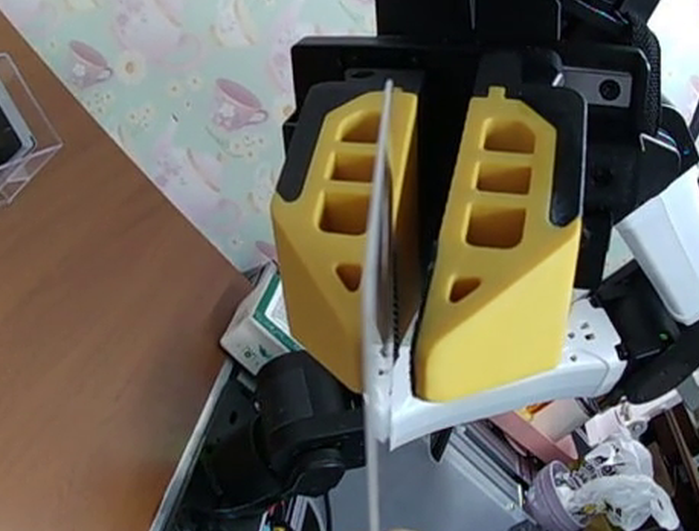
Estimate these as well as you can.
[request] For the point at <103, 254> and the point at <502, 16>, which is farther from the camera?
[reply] point at <103, 254>
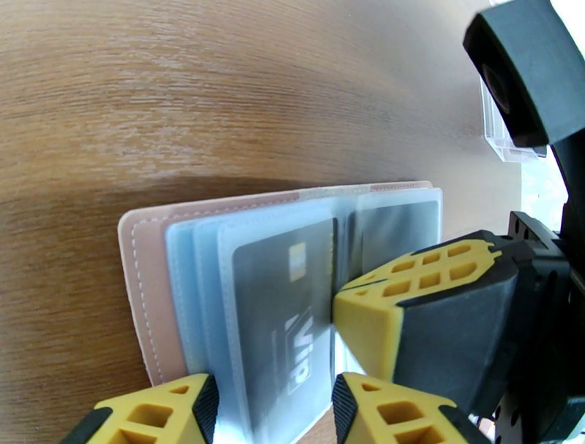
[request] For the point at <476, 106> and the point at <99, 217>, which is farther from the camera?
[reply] point at <476, 106>
